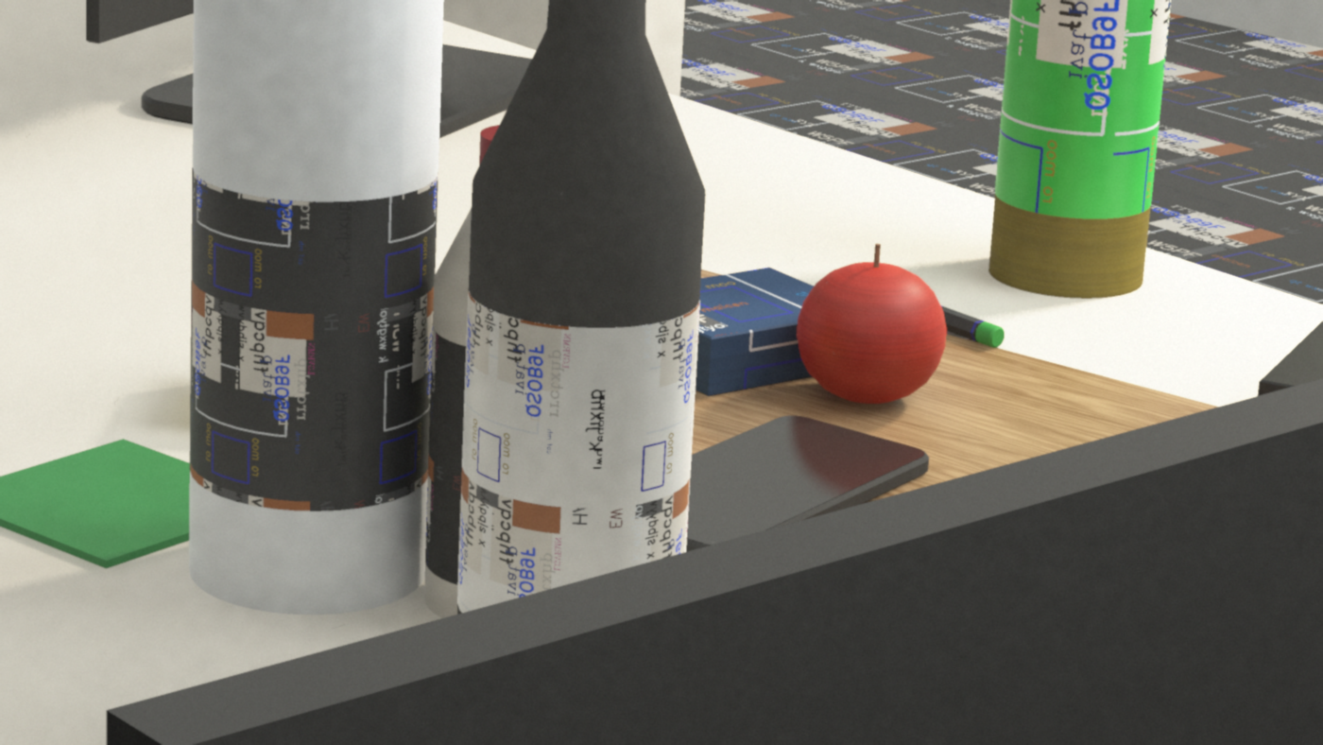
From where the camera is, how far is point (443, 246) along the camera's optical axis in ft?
5.642

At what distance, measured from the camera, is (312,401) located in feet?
4.071

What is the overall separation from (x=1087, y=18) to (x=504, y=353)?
1.970ft

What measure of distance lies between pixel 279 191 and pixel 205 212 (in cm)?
3.6

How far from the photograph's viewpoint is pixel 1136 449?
0.753m

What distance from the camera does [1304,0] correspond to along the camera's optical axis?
5.391m

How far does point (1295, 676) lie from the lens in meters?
0.796

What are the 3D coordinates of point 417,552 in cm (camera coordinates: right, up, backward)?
(-9.0, -6.6, -129.0)

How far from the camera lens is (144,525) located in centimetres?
133.4

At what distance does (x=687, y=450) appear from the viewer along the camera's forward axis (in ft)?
3.788

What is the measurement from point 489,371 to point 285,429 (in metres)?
0.138

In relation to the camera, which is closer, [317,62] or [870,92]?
[317,62]

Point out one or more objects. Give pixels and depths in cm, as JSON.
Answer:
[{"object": "phone", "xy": [790, 476], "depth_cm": 140.5}]

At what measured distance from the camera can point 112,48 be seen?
207.5 centimetres

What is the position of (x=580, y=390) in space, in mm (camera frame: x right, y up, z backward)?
(-26, -6, -1120)

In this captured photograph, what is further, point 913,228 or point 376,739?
point 913,228

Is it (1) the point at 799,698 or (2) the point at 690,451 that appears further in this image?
(2) the point at 690,451

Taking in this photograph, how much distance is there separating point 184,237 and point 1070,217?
0.430 metres
